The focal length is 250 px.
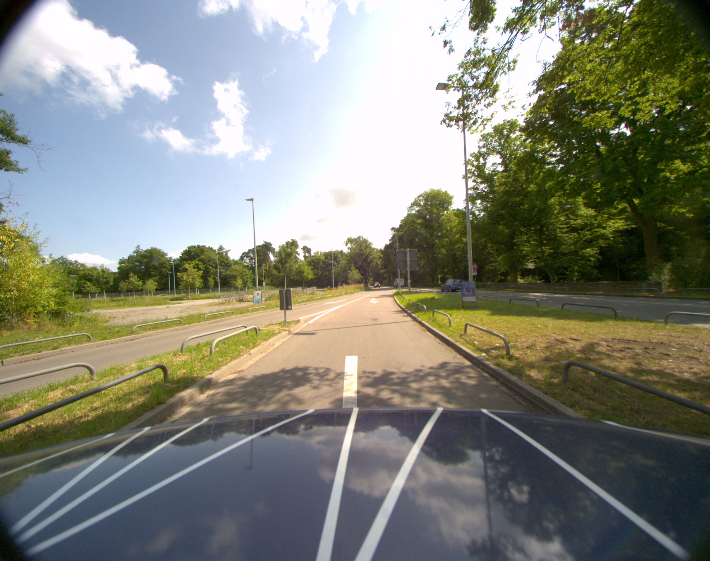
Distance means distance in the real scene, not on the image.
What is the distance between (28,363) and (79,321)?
22.5 ft

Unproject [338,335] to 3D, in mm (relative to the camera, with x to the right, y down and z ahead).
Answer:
(-566, 1658, 7846)

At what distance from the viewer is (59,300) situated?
12.3 m

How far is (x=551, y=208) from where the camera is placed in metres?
22.7

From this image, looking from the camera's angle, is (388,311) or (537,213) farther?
(537,213)

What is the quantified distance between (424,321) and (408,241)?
50.0m

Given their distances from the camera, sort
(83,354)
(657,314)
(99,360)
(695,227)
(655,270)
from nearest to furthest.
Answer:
(99,360) → (83,354) → (657,314) → (655,270) → (695,227)

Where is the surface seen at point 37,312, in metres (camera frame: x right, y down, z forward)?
(-13.62, 1.24, 10.65)

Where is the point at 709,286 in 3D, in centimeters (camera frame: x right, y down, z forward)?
(2089, 17, 1474)

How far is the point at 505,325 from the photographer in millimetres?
7470

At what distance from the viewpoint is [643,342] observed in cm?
508

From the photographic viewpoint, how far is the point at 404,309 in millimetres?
13560

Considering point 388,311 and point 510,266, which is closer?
point 388,311

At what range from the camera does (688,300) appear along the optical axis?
12863 mm

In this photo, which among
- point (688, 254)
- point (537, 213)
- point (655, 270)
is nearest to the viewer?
point (688, 254)

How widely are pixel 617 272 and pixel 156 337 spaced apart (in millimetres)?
50178

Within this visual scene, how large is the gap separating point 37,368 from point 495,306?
619 inches

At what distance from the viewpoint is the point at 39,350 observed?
7.47 meters

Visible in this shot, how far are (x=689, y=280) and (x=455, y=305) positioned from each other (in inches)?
682

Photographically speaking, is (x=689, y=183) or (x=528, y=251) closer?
(x=689, y=183)

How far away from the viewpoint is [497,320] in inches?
335

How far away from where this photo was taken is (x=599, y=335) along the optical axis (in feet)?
19.0

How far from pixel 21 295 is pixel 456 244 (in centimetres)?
4832
